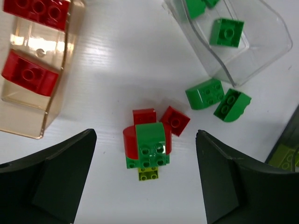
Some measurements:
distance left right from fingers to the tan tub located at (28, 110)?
Something like 15.9 cm left.
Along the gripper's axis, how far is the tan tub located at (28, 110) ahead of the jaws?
I'd say 7.7 cm.
